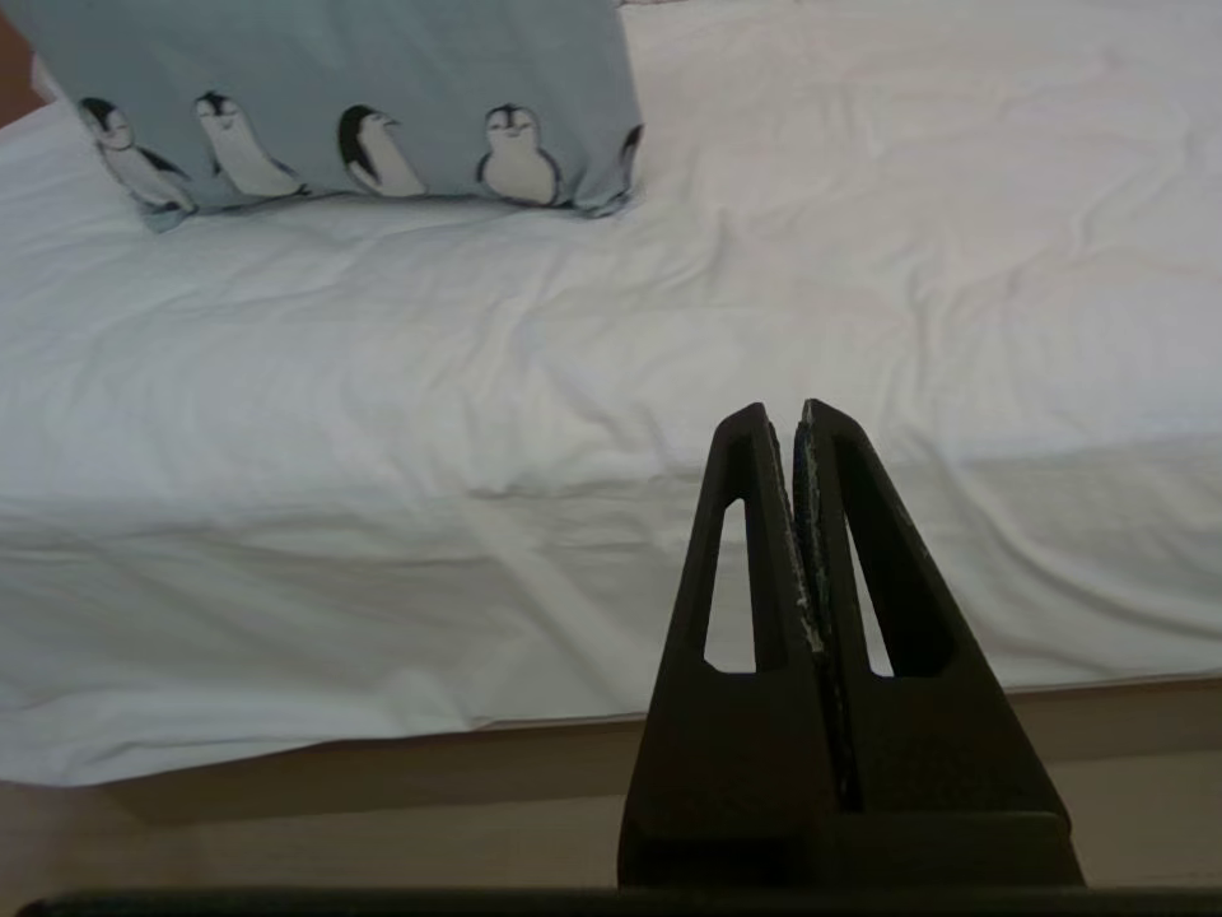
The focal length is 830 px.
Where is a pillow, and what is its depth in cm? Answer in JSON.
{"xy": [336, 75], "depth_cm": 61.9}
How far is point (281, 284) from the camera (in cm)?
66.0
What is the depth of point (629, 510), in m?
0.55
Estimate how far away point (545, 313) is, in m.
0.61
